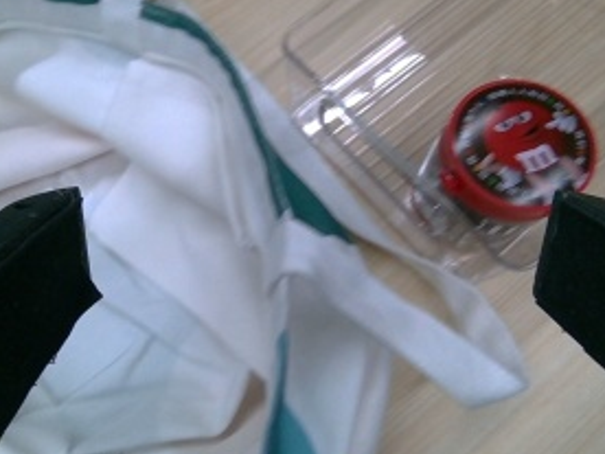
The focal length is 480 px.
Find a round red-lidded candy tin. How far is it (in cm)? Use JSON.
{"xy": [518, 152], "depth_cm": 20.4}
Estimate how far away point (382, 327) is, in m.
0.186
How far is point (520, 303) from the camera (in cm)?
26.5
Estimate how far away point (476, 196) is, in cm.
20.3
